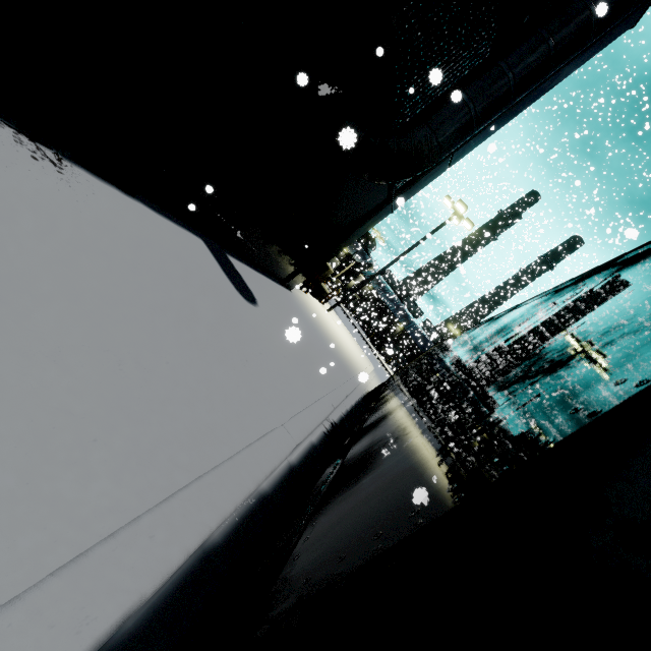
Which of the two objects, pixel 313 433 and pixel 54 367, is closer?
pixel 54 367

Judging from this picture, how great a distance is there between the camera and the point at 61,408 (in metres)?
1.94

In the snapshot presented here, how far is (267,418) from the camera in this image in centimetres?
415

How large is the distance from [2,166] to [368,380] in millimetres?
16130

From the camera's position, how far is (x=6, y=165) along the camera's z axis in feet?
9.61

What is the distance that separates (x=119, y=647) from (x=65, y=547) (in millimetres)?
601

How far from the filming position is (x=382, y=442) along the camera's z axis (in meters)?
1.98

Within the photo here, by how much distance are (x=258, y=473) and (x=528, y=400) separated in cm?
276

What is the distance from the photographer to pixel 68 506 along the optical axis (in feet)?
5.43

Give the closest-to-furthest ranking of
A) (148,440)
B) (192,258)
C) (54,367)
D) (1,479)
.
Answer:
(1,479), (54,367), (148,440), (192,258)

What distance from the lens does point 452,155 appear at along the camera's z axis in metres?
11.2

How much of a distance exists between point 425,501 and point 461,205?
20.2 meters

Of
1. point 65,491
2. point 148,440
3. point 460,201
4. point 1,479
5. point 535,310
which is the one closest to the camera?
point 1,479

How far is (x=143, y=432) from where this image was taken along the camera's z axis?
92.3 inches

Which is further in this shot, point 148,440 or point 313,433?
point 313,433

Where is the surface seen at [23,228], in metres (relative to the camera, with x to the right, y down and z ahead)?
(-2.43, -0.78, 2.62)

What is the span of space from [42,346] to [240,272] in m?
5.95

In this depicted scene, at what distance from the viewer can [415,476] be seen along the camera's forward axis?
1.10 meters

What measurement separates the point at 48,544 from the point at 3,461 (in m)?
0.45

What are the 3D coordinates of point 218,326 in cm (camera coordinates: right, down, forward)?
(-153, 1, 464)

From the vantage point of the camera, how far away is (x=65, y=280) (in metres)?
2.65

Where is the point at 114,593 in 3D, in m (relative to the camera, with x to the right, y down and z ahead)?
(-1.01, 1.28, 1.56)
